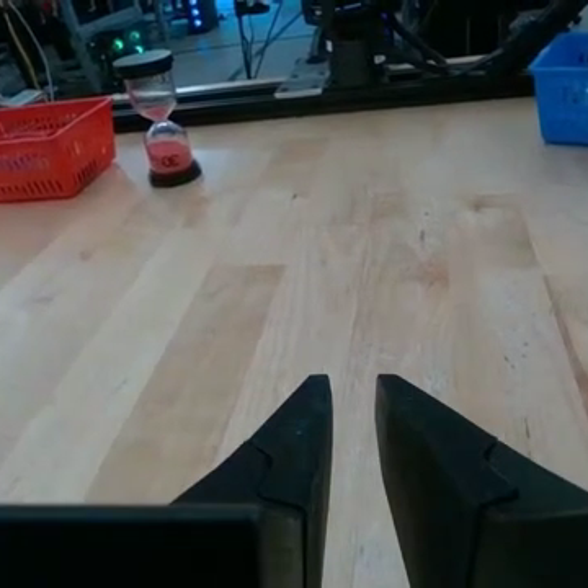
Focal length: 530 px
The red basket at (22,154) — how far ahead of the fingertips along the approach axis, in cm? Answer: Approximately 35.0 centimetres.
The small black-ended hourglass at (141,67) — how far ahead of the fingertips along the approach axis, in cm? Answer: Approximately 33.4 centimetres.
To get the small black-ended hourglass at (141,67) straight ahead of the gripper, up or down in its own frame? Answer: You'd move up.
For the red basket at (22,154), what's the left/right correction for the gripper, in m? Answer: 0.240 metres left.
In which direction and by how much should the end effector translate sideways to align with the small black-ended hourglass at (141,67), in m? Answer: 0.130 metres left, roughly.
